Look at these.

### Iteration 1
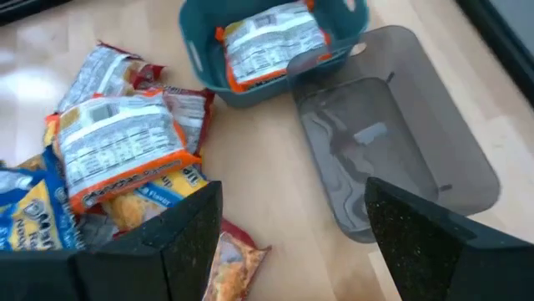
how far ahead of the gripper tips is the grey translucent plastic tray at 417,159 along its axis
195 mm

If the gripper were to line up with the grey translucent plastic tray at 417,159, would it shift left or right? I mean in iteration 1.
Right


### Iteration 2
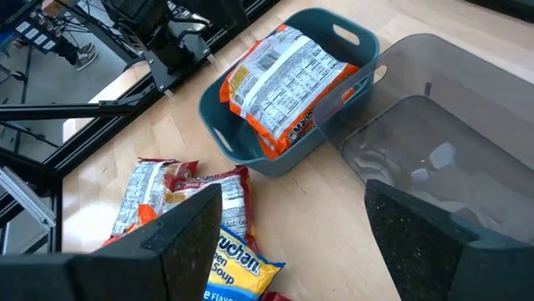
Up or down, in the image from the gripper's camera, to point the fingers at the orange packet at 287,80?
Up


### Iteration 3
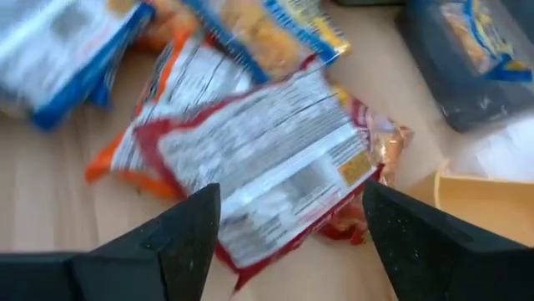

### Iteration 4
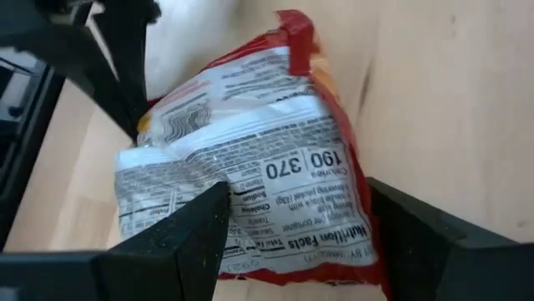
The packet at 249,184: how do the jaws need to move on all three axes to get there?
Left by 17 mm, up by 9 mm, back by 6 mm

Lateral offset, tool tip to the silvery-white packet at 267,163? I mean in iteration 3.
Left by 11 mm

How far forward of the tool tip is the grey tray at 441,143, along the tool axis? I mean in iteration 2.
172 mm

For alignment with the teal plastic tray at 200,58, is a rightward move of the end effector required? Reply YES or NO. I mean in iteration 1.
NO

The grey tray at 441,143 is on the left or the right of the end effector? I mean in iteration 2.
Right

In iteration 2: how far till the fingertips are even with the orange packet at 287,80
216 mm

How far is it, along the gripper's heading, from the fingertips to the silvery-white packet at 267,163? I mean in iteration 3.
46 mm

